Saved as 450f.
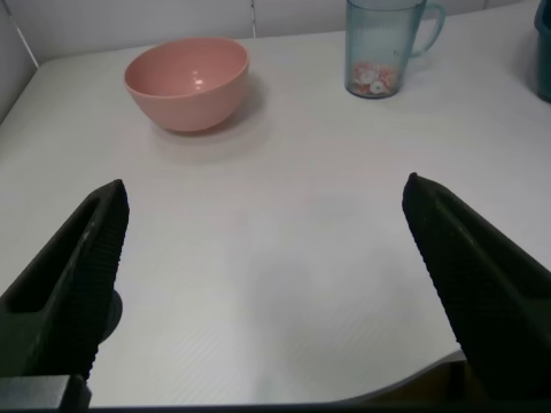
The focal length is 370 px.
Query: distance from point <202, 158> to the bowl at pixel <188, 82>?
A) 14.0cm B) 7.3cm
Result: A
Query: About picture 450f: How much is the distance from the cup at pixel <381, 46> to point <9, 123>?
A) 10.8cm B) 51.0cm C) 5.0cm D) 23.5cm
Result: B
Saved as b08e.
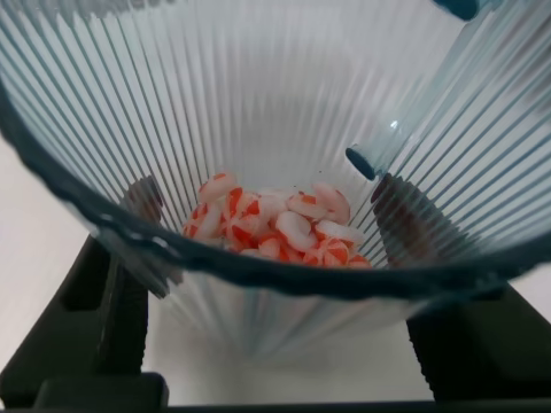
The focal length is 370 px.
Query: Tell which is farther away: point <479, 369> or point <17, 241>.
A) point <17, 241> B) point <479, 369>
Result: A
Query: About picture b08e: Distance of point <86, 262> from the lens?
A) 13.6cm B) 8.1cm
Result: B
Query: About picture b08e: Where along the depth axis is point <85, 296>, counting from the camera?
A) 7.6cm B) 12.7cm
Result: A
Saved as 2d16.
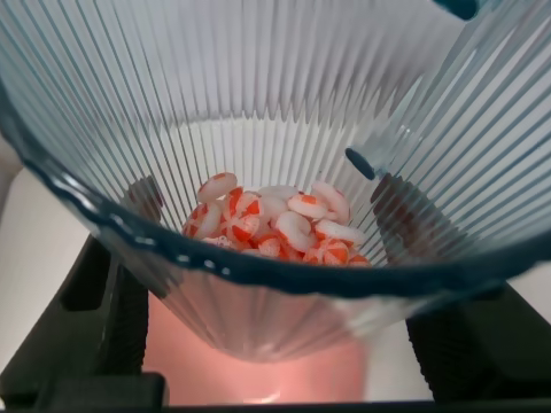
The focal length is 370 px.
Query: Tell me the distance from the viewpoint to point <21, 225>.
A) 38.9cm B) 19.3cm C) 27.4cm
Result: A
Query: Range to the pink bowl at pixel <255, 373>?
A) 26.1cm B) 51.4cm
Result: A
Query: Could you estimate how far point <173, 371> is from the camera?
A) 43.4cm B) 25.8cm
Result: B
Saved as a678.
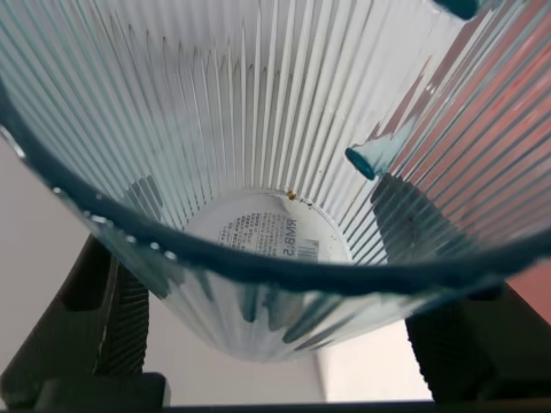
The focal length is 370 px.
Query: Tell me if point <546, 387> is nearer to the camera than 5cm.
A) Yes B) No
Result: B
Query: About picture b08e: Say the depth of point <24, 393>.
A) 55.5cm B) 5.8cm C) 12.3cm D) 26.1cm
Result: B
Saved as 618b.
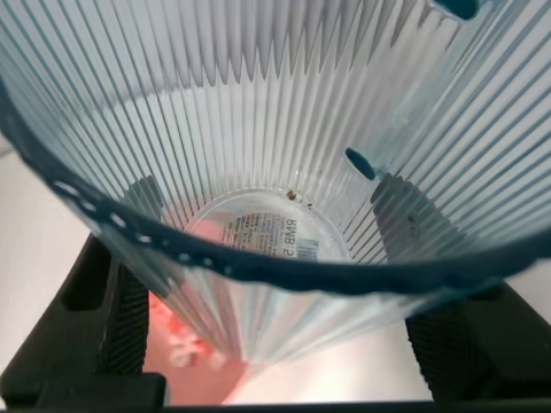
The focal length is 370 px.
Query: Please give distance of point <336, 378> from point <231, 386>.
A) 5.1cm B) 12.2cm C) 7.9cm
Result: C
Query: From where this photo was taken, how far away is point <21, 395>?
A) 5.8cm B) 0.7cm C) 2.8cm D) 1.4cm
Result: A
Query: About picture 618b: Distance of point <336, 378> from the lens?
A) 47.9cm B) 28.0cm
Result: B
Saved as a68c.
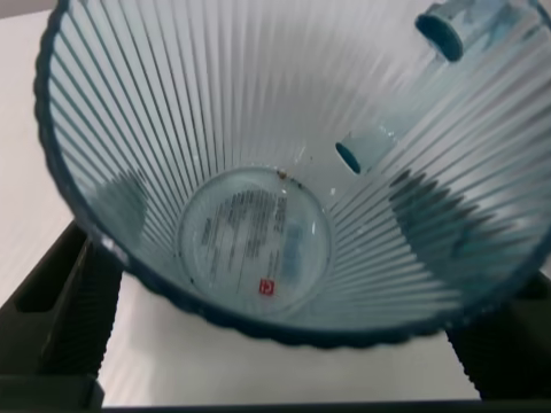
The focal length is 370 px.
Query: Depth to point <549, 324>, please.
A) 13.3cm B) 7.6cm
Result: B
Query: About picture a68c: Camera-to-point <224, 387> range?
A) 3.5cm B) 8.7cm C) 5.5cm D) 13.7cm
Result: D
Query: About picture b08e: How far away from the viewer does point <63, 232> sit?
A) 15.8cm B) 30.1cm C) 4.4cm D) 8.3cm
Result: A
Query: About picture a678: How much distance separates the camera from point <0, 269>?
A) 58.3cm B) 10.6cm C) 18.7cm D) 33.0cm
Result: D
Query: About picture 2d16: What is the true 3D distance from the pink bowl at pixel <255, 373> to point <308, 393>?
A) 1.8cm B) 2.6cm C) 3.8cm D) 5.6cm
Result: C
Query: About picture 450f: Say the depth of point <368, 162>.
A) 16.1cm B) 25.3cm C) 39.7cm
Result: C
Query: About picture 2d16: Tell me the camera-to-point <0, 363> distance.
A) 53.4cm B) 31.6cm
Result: B
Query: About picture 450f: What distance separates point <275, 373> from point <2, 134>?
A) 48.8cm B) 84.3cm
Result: A
